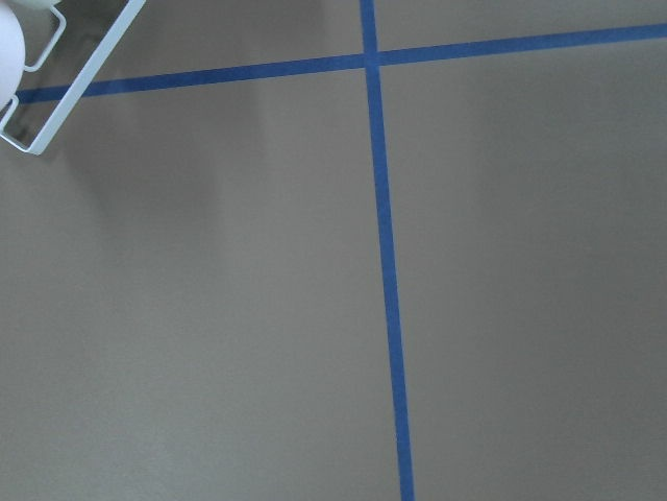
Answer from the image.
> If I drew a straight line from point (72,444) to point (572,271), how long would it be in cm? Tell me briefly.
Around 38.1 centimeters, point to point.
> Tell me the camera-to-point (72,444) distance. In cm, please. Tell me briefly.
35.4 centimeters or so.
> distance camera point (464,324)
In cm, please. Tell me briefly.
Around 34.3 centimeters.
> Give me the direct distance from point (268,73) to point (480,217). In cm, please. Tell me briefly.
approx 17.9 centimeters
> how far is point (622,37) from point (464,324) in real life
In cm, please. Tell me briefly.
Close to 22.5 centimeters.
